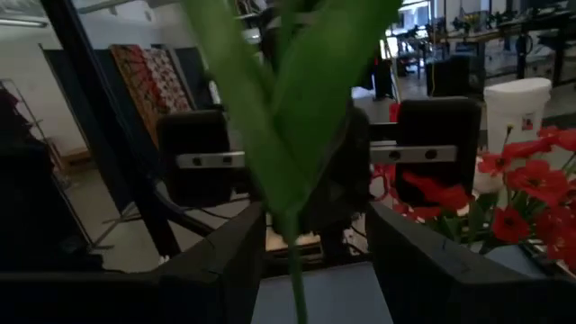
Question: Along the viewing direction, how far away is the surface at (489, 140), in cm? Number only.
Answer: 265.8

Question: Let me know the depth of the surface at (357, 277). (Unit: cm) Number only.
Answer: 60.0

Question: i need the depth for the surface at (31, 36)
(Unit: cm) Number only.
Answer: 380.9

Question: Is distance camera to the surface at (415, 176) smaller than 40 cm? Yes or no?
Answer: yes

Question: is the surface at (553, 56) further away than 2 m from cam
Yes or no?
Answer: yes

